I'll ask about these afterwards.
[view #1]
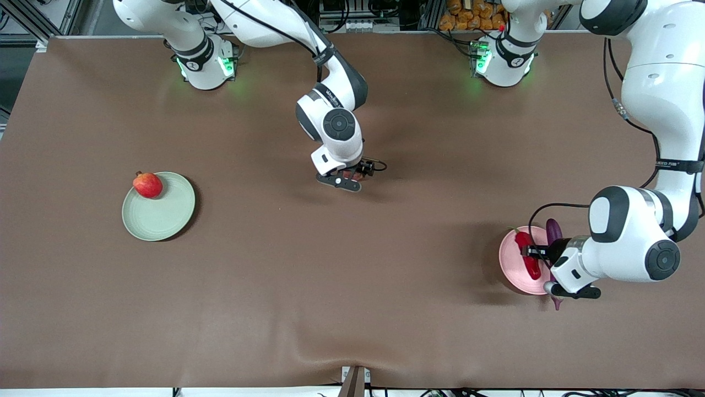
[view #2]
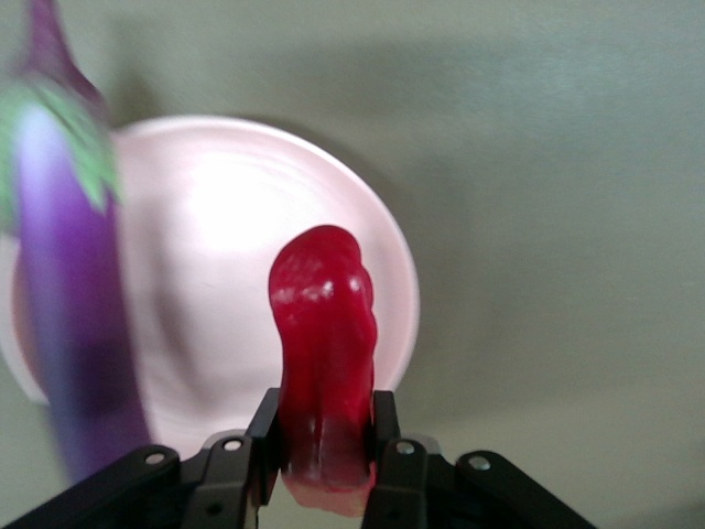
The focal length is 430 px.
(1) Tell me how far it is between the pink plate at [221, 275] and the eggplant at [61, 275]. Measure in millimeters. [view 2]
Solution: around 79 millimeters
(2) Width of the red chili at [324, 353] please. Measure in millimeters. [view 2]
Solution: around 27 millimeters
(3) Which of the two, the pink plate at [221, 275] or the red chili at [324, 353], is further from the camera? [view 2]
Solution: the pink plate
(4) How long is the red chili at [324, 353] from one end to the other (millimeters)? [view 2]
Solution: around 81 millimeters
